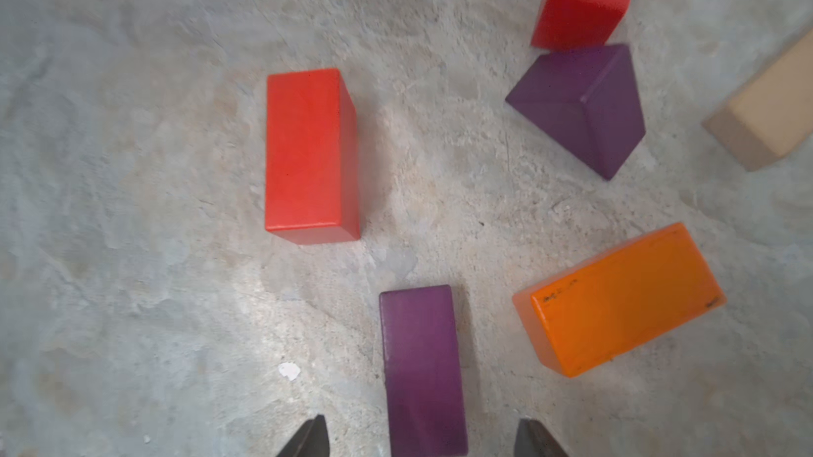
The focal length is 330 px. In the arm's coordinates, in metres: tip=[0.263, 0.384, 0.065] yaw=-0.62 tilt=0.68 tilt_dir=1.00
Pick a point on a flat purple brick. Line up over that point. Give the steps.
Flat purple brick: at (423, 372)
Where the gripper would land: (430, 400)
Gap right in the image ≈ -0.003 m
Gap up in the image ≈ 0.009 m
Image right, in the arm's axes = (cos(yaw), sin(yaw)) = (cos(-0.62), sin(-0.62)) = (0.814, -0.581)
Image up, in the arm's axes = (-sin(yaw), cos(yaw)) = (0.581, 0.814)
Move = gap right * image right + gap up * image up = -0.003 * (0.814, -0.581) + 0.009 * (0.581, 0.814) = (0.003, 0.009) m
New position = tip + move = (0.263, 0.384) + (0.003, 0.009) = (0.266, 0.393) m
Length of the move = sqrt(0.003^2 + 0.009^2) = 0.009 m
Lined up before moving (within 0.02 m)? 0.009 < 0.02, so yes
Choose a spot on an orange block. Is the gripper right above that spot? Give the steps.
Orange block: at (623, 298)
Where the gripper would land: (430, 400)
Gap right in the image ≈ 0.065 m
Gap up in the image ≈ 0.034 m
Image right, in the arm's axes = (cos(yaw), sin(yaw)) = (cos(-0.62), sin(-0.62)) = (0.814, -0.581)
Image up, in the arm's axes = (-sin(yaw), cos(yaw)) = (0.581, 0.814)
Move = gap right * image right + gap up * image up = 0.065 * (0.814, -0.581) + 0.034 * (0.581, 0.814) = (0.073, -0.010) m
New position = tip + move = (0.263, 0.384) + (0.073, -0.010) = (0.336, 0.374) m
Length of the move = sqrt(0.073^2 + (-0.010)^2) = 0.074 m
Lined up (within 0.02 m)? 0.074 >= 0.02, so no
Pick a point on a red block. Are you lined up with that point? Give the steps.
Red block: at (309, 157)
Where the gripper would land: (430, 400)
Gap right in the image ≈ -0.046 m
Gap up in the image ≈ 0.082 m
Image right, in the arm's axes = (cos(yaw), sin(yaw)) = (cos(-0.62), sin(-0.62)) = (0.814, -0.581)
Image up, in the arm's axes = (-sin(yaw), cos(yaw)) = (0.581, 0.814)
Move = gap right * image right + gap up * image up = -0.046 * (0.814, -0.581) + 0.082 * (0.581, 0.814) = (0.010, 0.093) m
New position = tip + move = (0.263, 0.384) + (0.010, 0.093) = (0.273, 0.477) m
Length of the move = sqrt(0.010^2 + 0.093^2) = 0.094 m
Lined up (within 0.02 m)? 0.094 >= 0.02, so no
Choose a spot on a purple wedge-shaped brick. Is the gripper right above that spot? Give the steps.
Purple wedge-shaped brick: at (585, 105)
Where the gripper would land: (430, 400)
Gap right in the image ≈ 0.058 m
Gap up in the image ≈ 0.101 m
Image right, in the arm's axes = (cos(yaw), sin(yaw)) = (cos(-0.62), sin(-0.62)) = (0.814, -0.581)
Image up, in the arm's axes = (-sin(yaw), cos(yaw)) = (0.581, 0.814)
Move = gap right * image right + gap up * image up = 0.058 * (0.814, -0.581) + 0.101 * (0.581, 0.814) = (0.106, 0.049) m
New position = tip + move = (0.263, 0.384) + (0.106, 0.049) = (0.369, 0.433) m
Length of the move = sqrt(0.106^2 + 0.049^2) = 0.117 m
Lined up (within 0.02 m)? 0.117 >= 0.02, so no
